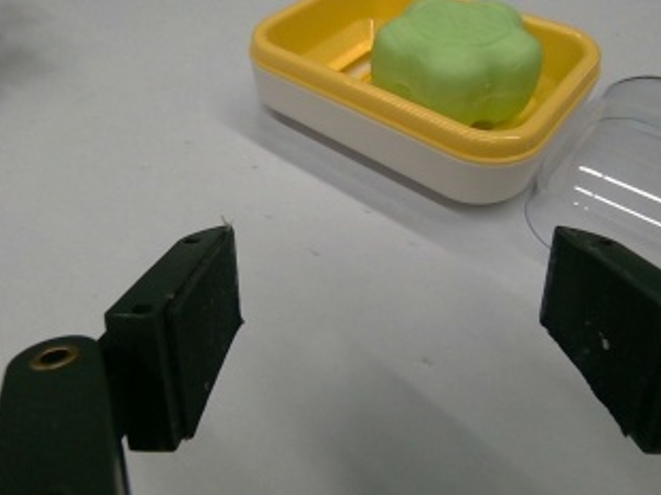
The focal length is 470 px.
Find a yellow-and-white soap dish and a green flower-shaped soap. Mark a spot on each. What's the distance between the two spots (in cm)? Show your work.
Yellow-and-white soap dish: pixel (369, 122), depth ≈ 17.0 cm
Green flower-shaped soap: pixel (455, 56), depth ≈ 16.3 cm
Difference across the image ≈ 3.7 cm
Depth difference = 17.0 − 16.3 = 0.7 cm
Distance = √(difference across the image² + depth difference²) = √(3.7² + 0.7²) = 3.8 cm
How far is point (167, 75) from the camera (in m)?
0.242
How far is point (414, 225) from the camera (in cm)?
17.3
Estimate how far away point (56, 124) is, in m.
0.217
